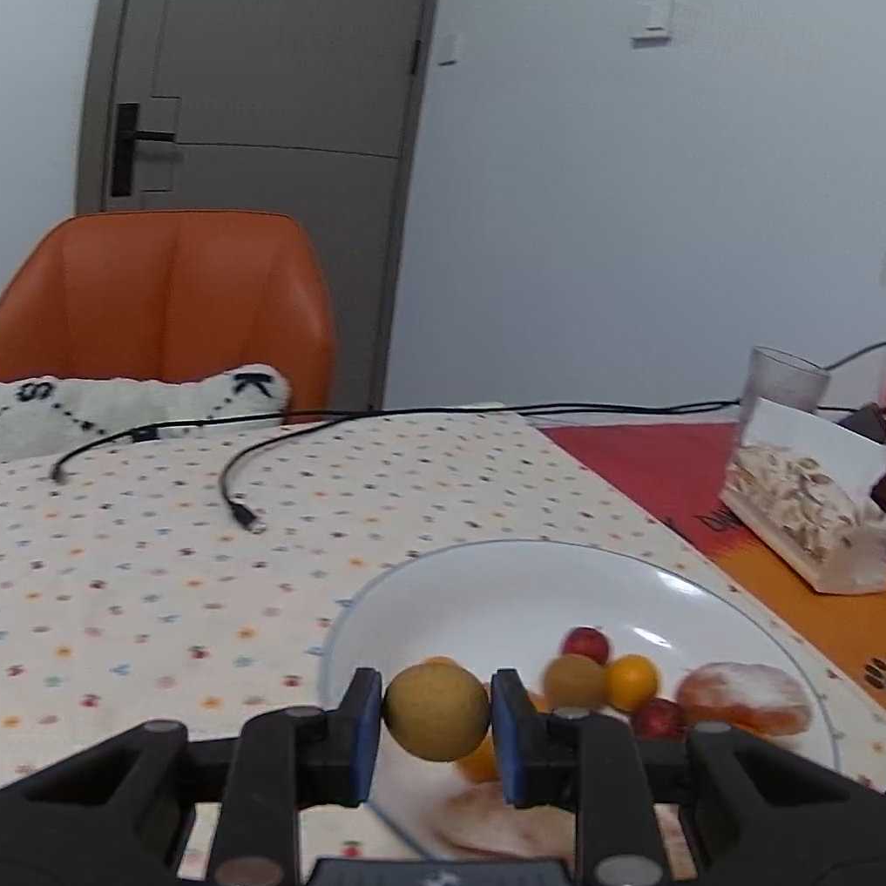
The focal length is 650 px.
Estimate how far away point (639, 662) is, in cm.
26.7
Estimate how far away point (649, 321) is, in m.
1.028
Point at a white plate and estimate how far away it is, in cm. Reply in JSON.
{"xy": [488, 607], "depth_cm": 30.4}
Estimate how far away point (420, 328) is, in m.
1.674
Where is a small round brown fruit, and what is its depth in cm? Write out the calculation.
Pixel: (435, 705)
Endpoints: (433, 761), (439, 663)
Apparent size = √((439 - 433)² + (761 - 663)²) = 98 px
True size ≈ 2.2 cm
Depth = focal length × true size / apparent size = 650 × 2.2 / 98 = 14.6 cm
